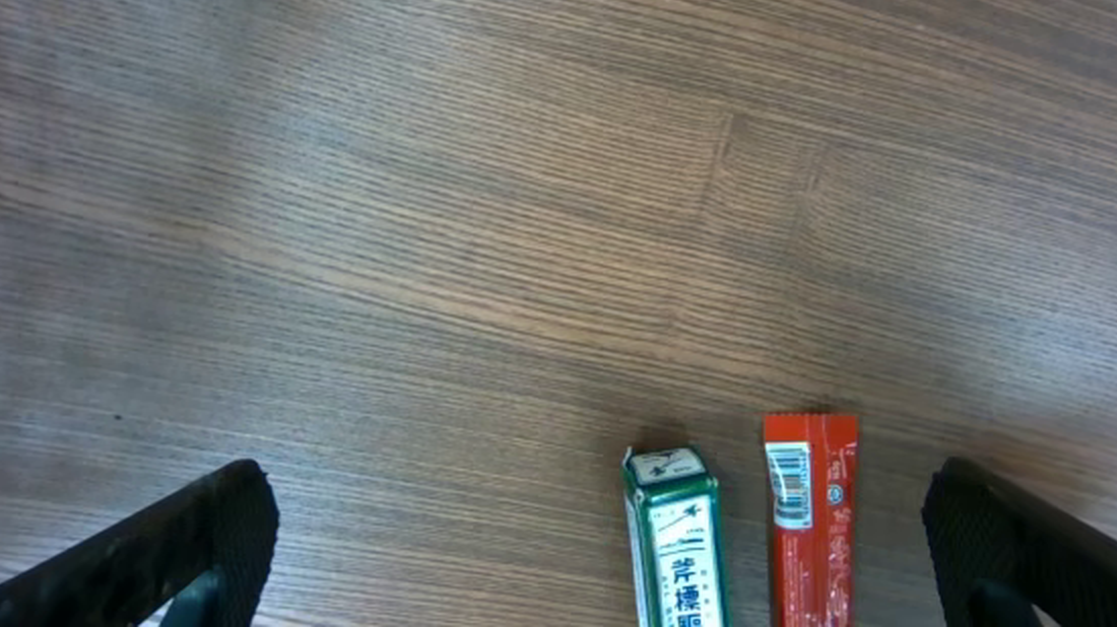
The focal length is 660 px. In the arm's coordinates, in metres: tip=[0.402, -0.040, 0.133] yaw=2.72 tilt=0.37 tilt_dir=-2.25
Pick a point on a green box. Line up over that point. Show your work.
Green box: pixel (673, 488)
Where the gripper would land: (562, 317)
Offset right in the picture ≈ 0.036 m
Offset up in the picture ≈ -0.054 m
Picture right, in the arm's axes = (cos(yaw), sin(yaw)) = (cos(2.72), sin(2.72)) = (-0.912, 0.409)
Picture up, in the arm's axes = (-sin(yaw), cos(yaw)) = (-0.409, -0.912)
Move = offset right * picture right + offset up * picture up = 0.036 * (-0.912, 0.409) + (-0.054) * (-0.409, -0.912) = (-0.011, 0.064) m
Target = tip + move = (0.402, -0.040) + (-0.011, 0.064) = (0.391, 0.024) m
Length of the move = sqrt((-0.011)^2 + 0.064^2) = 0.065 m
Lined up to begin with (within 0.02 m)? 0.065 >= 0.02, so no
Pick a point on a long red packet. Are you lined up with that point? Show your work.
Long red packet: pixel (809, 437)
Where the gripper would land: (562, 317)
Offset right in the picture ≈ 0.092 m
Offset up in the picture ≈ -0.045 m
Picture right, in the arm's axes = (cos(yaw), sin(yaw)) = (cos(2.72), sin(2.72)) = (-0.912, 0.409)
Picture up, in the arm's axes = (-sin(yaw), cos(yaw)) = (-0.409, -0.912)
Move = offset right * picture right + offset up * picture up = 0.092 * (-0.912, 0.409) + (-0.045) * (-0.409, -0.912) = (-0.065, 0.079) m
Target = tip + move = (0.402, -0.040) + (-0.065, 0.079) = (0.337, 0.039) m
Length of the move = sqrt((-0.065)^2 + 0.079^2) = 0.102 m
Lined up (within 0.02 m)? 0.102 >= 0.02, so no
